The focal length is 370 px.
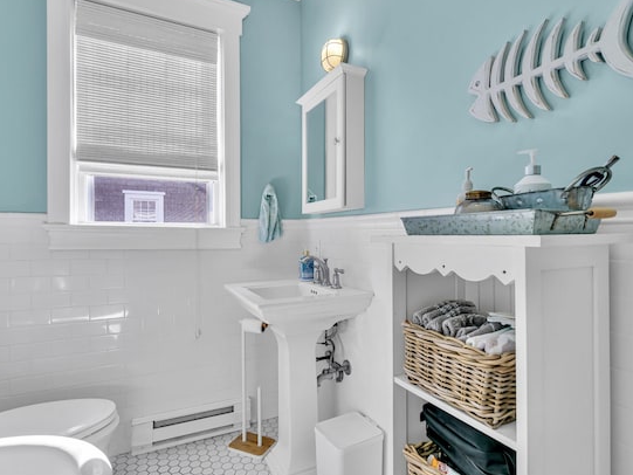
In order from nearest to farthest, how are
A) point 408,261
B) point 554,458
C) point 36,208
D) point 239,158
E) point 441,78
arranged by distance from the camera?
point 554,458 < point 408,261 < point 441,78 < point 36,208 < point 239,158

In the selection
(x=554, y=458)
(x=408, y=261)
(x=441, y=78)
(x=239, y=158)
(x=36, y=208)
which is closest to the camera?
(x=554, y=458)

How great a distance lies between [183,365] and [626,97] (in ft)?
7.43

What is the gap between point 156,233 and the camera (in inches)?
82.2

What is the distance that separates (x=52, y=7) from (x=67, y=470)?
2.13 m

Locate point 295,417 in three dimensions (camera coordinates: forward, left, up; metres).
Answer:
(1.74, 0.10, -0.84)

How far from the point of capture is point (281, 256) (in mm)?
2416

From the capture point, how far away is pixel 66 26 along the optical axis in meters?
1.94

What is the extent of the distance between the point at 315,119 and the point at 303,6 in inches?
36.0

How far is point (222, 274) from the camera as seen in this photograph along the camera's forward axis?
2.26 meters

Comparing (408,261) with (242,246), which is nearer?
(408,261)

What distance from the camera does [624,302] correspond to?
87cm

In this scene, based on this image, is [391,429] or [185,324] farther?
[185,324]

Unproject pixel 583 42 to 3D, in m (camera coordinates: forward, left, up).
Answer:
(0.92, -0.67, 0.49)

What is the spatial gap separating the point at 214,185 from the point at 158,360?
3.51 ft

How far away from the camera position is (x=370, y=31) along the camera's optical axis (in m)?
1.79

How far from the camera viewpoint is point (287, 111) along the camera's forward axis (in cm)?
245

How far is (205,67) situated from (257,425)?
2.13 m

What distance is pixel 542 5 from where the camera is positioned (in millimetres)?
1025

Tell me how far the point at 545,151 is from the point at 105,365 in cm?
223

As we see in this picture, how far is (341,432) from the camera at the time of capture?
5.07 ft

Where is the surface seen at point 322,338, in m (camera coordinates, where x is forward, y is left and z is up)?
(2.21, -0.04, -0.60)
